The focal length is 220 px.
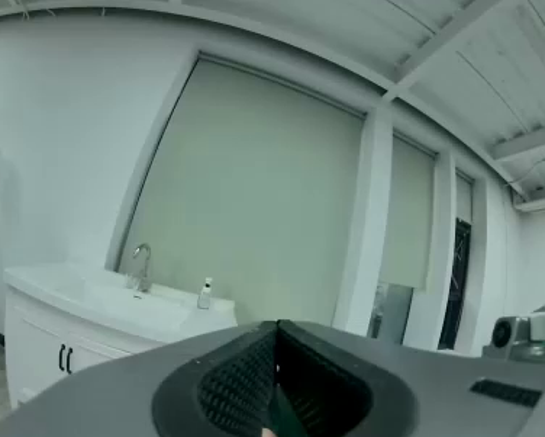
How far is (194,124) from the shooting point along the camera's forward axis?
4.545ft

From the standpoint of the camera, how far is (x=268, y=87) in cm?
157.0

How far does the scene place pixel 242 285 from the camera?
52.75 inches

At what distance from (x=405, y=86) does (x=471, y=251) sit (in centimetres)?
205.3

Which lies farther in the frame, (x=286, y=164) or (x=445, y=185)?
(x=445, y=185)

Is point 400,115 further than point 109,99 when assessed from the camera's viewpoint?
Yes

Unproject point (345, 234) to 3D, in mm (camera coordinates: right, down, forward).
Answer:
(550, 120, 1585)

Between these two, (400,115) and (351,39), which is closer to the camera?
(351,39)

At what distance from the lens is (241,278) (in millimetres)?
1344

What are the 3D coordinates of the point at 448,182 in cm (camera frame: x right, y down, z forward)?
(176.1, -36.9, 181.5)

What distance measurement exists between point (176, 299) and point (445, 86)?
8.520ft

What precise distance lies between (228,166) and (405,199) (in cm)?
156.4

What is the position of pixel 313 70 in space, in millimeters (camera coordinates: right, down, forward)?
(319, -1160, 1503)

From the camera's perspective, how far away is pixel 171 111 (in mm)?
1349

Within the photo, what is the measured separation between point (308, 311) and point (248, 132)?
4.329ft

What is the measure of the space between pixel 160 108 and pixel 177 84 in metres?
0.267

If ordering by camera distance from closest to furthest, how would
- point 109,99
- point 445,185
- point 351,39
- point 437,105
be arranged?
point 109,99, point 351,39, point 437,105, point 445,185

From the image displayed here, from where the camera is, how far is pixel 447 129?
187.5cm

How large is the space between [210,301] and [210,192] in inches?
26.18

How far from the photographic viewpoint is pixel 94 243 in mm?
1015

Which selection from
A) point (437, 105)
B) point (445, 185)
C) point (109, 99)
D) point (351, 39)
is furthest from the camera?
point (445, 185)

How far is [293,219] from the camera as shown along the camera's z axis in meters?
1.484

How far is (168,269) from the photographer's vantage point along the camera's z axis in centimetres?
123.6
